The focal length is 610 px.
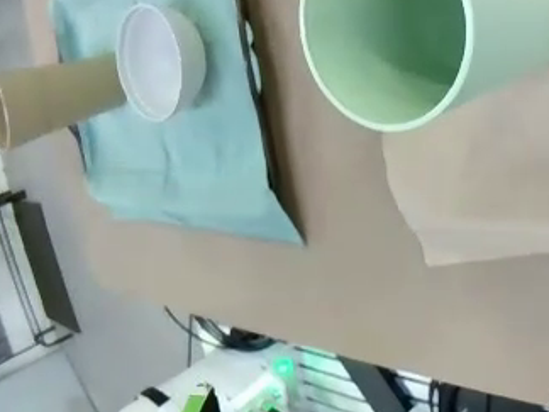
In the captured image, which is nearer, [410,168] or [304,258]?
[410,168]

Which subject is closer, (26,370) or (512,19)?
(512,19)

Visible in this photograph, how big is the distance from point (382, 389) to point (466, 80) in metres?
0.622

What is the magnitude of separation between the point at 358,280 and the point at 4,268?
13.092 ft

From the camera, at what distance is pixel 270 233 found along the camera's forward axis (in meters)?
0.598

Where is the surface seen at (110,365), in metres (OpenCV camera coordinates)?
(-1.050, 0.980, 3.721)

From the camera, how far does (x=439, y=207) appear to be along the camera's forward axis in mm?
418

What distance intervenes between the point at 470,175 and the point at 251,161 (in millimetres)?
233

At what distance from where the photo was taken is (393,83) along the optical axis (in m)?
0.288

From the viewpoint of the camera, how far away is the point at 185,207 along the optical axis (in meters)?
0.668

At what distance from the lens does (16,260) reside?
4.046 meters

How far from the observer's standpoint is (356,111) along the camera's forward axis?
0.263 metres

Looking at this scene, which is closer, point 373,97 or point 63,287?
point 373,97

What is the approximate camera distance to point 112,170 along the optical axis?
2.636ft

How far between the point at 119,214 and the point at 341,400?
40.8 centimetres

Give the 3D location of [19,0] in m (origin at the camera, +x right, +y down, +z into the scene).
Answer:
(-1.374, -1.076, 2.971)

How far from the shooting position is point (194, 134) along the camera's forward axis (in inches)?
25.37
